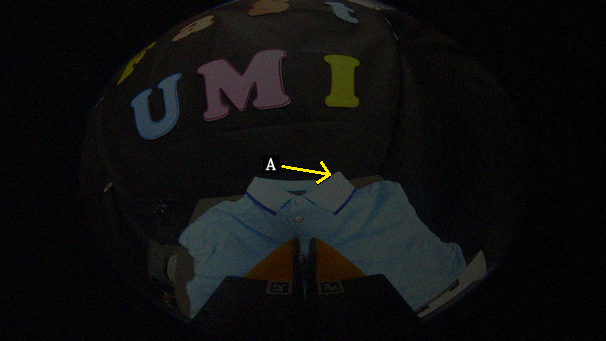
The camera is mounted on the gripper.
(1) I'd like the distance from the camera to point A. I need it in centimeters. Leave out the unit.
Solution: 105.3
